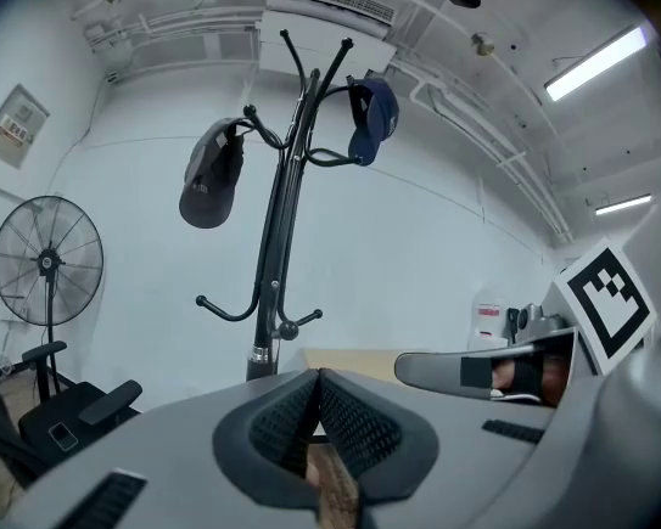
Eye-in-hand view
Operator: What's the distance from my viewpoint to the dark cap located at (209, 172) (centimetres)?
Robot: The camera is 38.8 cm from the dark cap located at (209, 172).
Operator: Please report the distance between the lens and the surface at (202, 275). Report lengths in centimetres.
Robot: About 103.0 cm from the camera.
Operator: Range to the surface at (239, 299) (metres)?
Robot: 1.069 m.
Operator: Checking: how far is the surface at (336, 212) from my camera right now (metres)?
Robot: 1.340 m, roughly.
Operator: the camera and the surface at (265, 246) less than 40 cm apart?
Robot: Yes
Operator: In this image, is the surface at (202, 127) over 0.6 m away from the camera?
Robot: Yes
